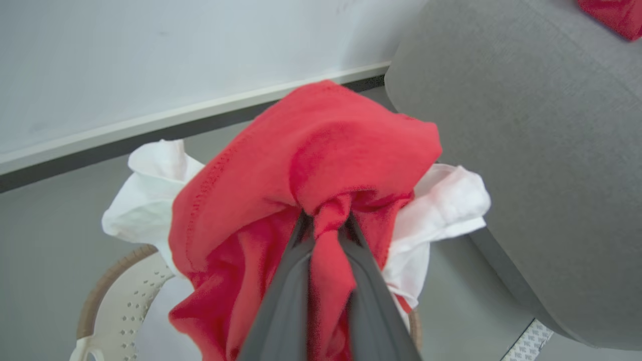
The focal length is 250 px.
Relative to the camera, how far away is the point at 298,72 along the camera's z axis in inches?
18.96

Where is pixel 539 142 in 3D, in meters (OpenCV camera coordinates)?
(0.258, -0.057, 0.279)

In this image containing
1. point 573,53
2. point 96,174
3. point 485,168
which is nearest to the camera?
point 573,53

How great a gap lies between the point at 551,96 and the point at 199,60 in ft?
1.517

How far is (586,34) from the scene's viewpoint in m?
0.242

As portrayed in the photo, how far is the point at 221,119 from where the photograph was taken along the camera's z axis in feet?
1.564

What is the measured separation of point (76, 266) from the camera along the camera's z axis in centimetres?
34.1

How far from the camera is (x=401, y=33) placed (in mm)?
528

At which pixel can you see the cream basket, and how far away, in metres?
(116, 301), 0.228 metres

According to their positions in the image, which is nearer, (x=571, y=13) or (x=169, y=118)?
(x=571, y=13)

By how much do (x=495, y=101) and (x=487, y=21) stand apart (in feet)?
0.322

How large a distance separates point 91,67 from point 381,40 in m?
0.506

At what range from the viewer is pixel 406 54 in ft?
1.322

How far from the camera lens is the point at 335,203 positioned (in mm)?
89

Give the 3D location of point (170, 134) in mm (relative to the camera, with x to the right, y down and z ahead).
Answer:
(-273, -104, 437)

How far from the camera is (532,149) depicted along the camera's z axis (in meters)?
0.287

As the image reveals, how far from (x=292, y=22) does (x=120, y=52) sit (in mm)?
245

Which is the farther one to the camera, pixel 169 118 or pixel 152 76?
pixel 169 118
